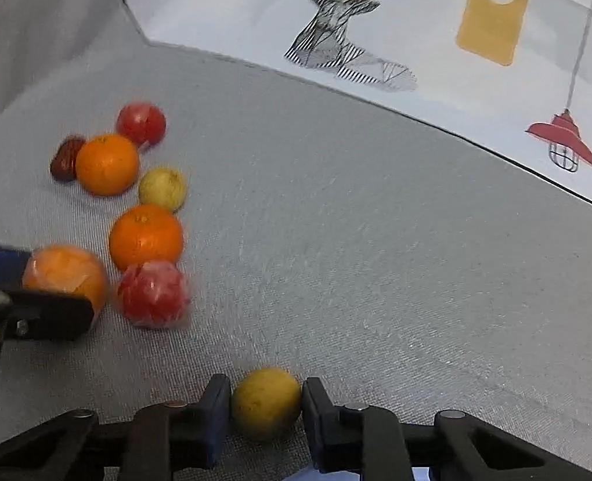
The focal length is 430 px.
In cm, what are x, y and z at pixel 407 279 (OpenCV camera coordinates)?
(5.9, 2.0, 22.7)

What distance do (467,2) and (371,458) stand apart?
44.3 cm

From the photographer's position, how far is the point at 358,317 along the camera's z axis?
20.6 cm

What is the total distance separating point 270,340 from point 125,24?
339mm

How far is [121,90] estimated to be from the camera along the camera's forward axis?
1.037 feet

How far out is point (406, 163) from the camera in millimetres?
297

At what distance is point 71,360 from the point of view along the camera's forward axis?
16.7 centimetres

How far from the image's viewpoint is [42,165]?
0.25 meters

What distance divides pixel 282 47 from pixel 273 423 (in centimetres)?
36.0

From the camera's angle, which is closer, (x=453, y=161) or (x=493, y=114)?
(x=453, y=161)

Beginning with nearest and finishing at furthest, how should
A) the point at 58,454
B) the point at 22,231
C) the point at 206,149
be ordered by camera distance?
the point at 58,454 < the point at 22,231 < the point at 206,149

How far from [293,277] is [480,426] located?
14.1 cm

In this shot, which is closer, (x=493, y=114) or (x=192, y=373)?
(x=192, y=373)

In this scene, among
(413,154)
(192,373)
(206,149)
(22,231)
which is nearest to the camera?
(192,373)

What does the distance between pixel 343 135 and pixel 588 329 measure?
0.21m

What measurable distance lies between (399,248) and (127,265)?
144 mm

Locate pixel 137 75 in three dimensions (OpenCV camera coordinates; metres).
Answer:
(-0.130, -0.142, 0.334)

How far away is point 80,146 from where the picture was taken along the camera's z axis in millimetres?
238

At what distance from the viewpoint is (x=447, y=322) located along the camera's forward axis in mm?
212

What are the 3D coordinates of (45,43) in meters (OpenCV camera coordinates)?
(-0.203, -0.172, 0.295)

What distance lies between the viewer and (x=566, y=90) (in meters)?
0.36

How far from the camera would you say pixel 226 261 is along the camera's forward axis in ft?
0.72
